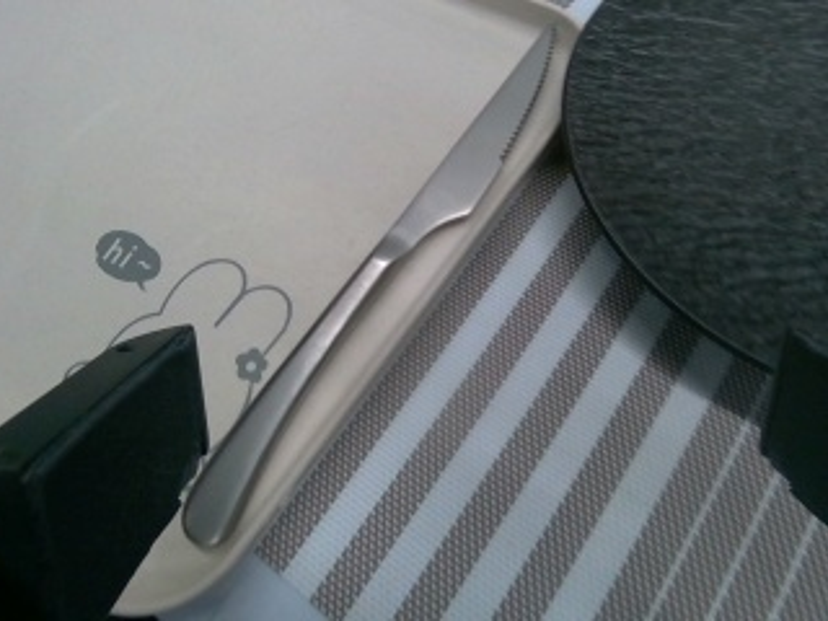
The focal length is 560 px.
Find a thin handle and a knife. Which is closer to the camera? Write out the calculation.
Thin handle: at (221, 487), depth: about 17.7 cm
Knife: at (451, 195), depth: about 21.5 cm
Comparison: 17.7 < 21.5
Answer: thin handle
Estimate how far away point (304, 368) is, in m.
0.192
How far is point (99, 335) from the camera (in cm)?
20.6
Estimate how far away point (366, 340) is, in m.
0.194
